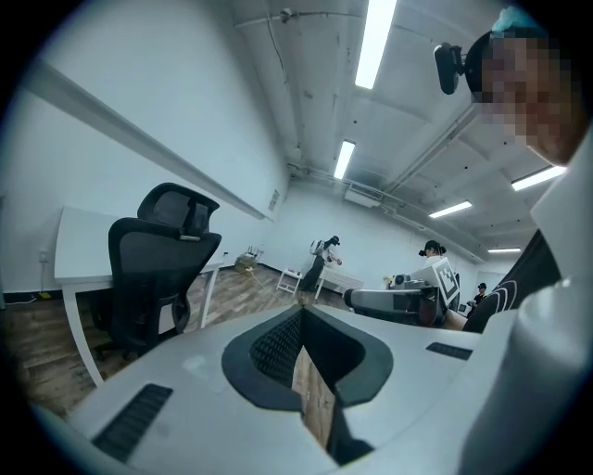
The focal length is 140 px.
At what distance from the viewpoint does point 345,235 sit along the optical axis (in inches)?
154.98

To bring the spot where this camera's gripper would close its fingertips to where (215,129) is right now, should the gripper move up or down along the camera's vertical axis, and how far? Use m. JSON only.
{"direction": "up", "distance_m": 1.266}

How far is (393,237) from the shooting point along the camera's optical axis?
3.754 metres

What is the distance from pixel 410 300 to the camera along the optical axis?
0.141 m

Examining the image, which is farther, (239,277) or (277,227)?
(277,227)

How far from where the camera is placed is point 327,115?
193.4cm

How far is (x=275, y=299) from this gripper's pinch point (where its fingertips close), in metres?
2.447

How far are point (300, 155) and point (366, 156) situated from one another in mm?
1441

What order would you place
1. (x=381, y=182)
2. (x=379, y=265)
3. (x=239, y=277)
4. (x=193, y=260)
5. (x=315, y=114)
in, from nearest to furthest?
(x=193, y=260) < (x=315, y=114) < (x=239, y=277) < (x=381, y=182) < (x=379, y=265)

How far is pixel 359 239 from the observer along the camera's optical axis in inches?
152.53

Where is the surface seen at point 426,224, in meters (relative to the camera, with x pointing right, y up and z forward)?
(3.945, 0.360, 3.410)

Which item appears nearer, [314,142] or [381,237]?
[314,142]

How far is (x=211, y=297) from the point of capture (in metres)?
1.613

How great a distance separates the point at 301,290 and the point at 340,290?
1.289 m

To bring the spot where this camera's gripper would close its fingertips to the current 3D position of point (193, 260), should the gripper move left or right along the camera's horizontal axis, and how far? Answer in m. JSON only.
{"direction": "left", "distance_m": 0.491}

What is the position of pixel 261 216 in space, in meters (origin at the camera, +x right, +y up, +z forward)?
(-0.910, 0.501, 3.411)

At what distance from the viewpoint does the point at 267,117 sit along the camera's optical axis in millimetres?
1932

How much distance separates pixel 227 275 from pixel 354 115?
11.881ft

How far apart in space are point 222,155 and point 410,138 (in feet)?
9.677

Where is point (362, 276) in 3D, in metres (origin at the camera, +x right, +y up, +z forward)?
(1.841, -1.124, 3.716)

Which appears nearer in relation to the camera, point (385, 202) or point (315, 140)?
point (315, 140)

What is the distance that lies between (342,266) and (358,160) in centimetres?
279.1

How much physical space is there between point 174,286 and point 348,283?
3008 mm

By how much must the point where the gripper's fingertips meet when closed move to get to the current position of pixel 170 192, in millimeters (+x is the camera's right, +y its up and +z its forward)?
(-436, 202, 254)

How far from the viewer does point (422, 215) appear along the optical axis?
3447 mm

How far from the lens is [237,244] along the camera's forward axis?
2.816 m

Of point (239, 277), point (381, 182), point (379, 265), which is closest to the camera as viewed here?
point (239, 277)
